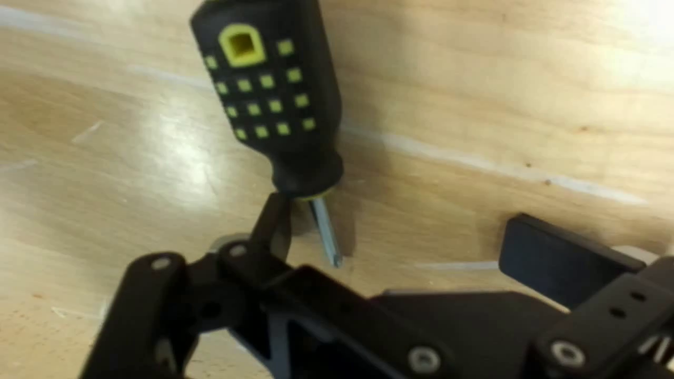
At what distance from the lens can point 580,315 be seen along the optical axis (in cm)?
7.7

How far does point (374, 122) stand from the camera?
134 millimetres

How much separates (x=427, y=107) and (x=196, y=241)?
117 millimetres

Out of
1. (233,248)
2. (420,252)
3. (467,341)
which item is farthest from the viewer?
(420,252)

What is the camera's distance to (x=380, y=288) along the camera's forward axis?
167 millimetres

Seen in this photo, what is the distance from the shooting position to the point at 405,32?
0.12 meters

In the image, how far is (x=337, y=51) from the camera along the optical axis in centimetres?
12.7

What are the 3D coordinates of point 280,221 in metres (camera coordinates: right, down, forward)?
(-0.020, 0.010, 0.130)

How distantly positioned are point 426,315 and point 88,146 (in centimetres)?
15.9

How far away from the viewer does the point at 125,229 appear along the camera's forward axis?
0.601 ft

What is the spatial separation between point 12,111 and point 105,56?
60 mm

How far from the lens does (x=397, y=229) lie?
0.495 ft

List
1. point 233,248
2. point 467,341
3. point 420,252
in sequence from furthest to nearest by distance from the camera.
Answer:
point 420,252 → point 233,248 → point 467,341

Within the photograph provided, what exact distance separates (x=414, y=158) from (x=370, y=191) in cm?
2.1

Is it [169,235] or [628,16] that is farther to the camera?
[169,235]

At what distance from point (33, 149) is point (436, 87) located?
178 mm

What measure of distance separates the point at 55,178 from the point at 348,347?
0.573ft

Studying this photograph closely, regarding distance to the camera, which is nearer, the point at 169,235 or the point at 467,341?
the point at 467,341

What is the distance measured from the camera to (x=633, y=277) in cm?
9.0

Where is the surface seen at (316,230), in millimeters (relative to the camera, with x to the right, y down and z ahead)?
(-10, 17, 161)

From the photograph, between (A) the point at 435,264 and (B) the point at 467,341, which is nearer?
(B) the point at 467,341

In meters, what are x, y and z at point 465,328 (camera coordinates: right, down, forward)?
(0.027, 0.029, 0.082)

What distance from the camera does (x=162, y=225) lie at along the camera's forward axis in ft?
0.58
